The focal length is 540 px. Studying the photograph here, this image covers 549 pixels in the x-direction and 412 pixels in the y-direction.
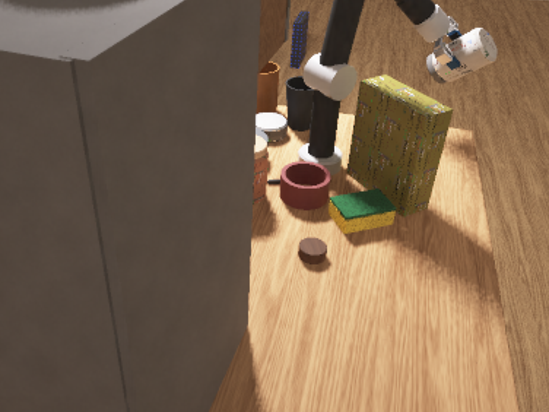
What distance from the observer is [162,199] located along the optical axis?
391 mm

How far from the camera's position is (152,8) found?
33.4 cm

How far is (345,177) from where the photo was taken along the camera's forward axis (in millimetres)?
1101

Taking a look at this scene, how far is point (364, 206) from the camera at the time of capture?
37.92 inches

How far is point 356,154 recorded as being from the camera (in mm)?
1064

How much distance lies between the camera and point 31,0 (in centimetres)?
34.1

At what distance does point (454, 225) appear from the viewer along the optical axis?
997 millimetres

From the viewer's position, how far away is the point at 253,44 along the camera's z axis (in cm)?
51.6
